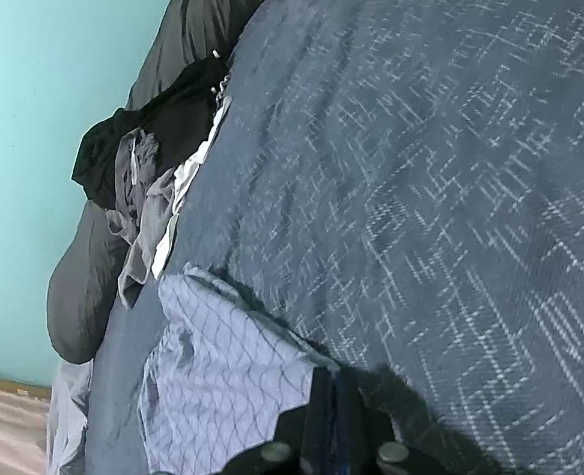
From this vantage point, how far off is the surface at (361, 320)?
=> ~14.3 cm
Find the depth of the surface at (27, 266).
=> ~129.6 cm
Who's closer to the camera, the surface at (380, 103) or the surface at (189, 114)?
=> the surface at (380, 103)
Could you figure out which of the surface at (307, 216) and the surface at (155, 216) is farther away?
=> the surface at (155, 216)
